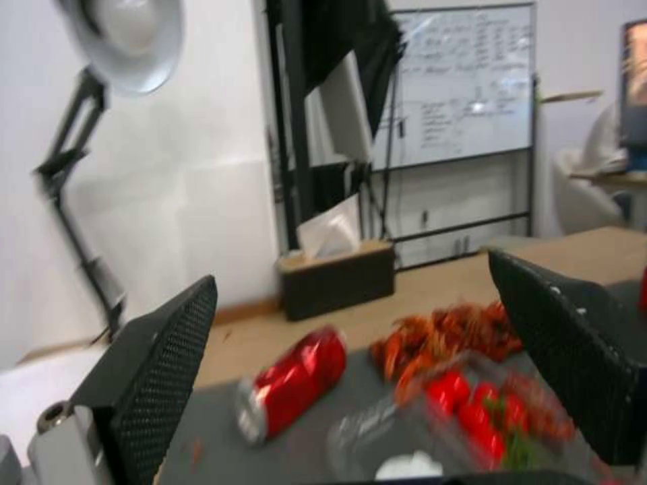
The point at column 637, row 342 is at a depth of 0.070 metres.
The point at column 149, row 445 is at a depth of 0.078 metres.
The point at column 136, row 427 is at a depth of 0.073 metres.
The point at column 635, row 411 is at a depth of 0.066 metres.
